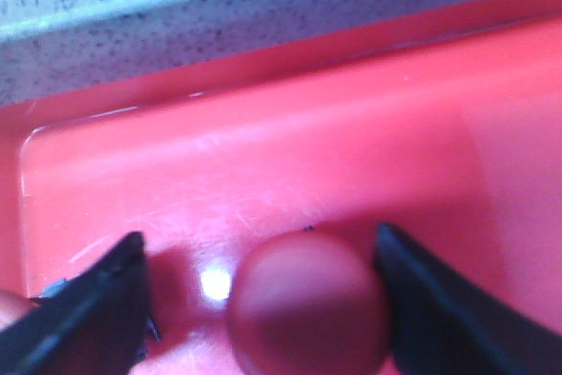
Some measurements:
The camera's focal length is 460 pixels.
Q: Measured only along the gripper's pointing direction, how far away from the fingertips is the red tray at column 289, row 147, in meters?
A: 0.077 meters ahead.
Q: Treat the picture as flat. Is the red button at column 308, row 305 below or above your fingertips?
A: The red button at column 308, row 305 appears below the fingertips in the picture.
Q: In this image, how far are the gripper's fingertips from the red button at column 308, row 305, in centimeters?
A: Close to 1.7 centimeters.
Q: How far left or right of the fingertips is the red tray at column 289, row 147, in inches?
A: 0.4 inches to the right, more or less.
